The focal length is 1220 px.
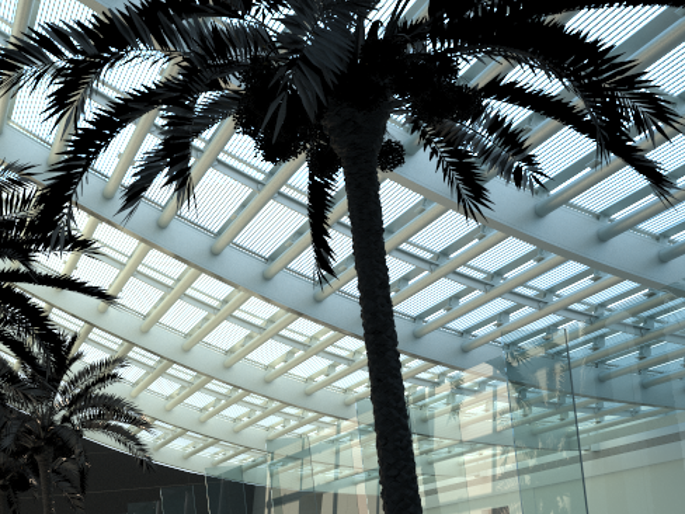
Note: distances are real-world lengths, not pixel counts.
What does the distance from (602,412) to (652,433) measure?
1.87 ft

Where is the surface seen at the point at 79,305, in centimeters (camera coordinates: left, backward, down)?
(548, -2603, 103)

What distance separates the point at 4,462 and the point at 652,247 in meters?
24.4

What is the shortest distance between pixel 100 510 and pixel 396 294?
66.9 feet

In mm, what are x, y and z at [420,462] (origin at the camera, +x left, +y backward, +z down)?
(-700, -10919, 1832)

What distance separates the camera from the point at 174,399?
1227 inches

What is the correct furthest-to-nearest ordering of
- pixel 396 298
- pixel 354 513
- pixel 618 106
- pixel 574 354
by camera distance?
pixel 396 298
pixel 354 513
pixel 574 354
pixel 618 106

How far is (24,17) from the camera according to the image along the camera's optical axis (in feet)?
54.0

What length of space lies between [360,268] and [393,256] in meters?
9.89

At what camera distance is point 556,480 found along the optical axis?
327 inches

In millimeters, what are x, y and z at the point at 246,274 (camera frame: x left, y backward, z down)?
(1610, -20967, 313)

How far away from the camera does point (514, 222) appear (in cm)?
1589

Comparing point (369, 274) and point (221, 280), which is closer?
point (369, 274)

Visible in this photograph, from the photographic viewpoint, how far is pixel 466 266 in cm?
1914

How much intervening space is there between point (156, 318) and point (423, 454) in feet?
49.1

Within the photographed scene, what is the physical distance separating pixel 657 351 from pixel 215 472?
377 inches

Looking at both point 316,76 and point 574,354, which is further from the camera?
point 574,354

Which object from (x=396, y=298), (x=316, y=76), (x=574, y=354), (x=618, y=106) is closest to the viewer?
(x=316, y=76)

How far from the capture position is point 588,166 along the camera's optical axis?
14922 mm

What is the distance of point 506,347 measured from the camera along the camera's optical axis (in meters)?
8.43

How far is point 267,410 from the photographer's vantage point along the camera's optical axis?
97.8 feet

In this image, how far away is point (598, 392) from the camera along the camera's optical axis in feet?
27.0

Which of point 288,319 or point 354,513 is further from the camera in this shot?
point 288,319
